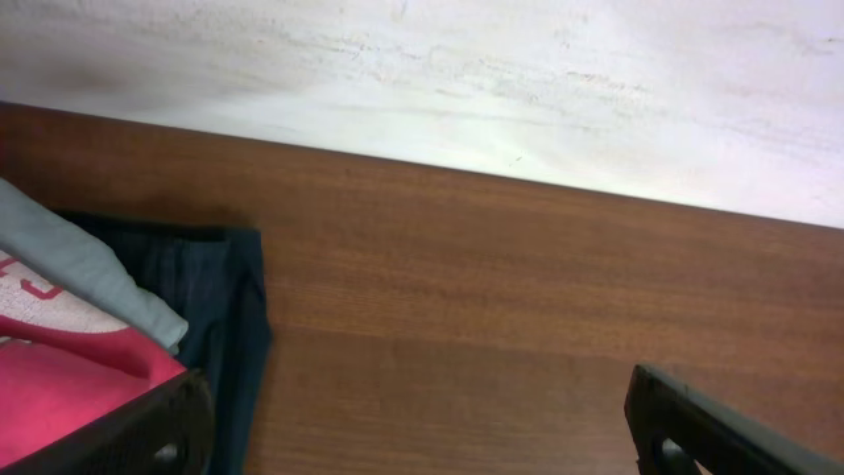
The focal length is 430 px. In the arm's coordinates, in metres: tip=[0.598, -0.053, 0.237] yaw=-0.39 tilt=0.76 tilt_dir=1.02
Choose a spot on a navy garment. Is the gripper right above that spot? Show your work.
Navy garment: pixel (198, 264)
Spot straight below the gripper: (370, 373)
Error right in the picture: about -0.120 m
Error up in the picture: about 0.068 m
Picture right, in the arm's axes = (cos(yaw), sin(yaw)) = (cos(-0.39), sin(-0.39)) = (0.925, -0.380)
Picture up, in the arm's axes = (-sin(yaw), cos(yaw)) = (0.380, 0.925)
Move = error right * picture right + error up * picture up = -0.120 * (0.925, -0.380) + 0.068 * (0.380, 0.925) = (-0.085, 0.109) m
New position = tip + move = (0.598, -0.053) + (-0.085, 0.109) = (0.513, 0.056) m
Distance to move = sqrt((-0.085)^2 + 0.109^2) = 0.138 m
Lined up (within 0.02 m)? 0.138 >= 0.02, so no
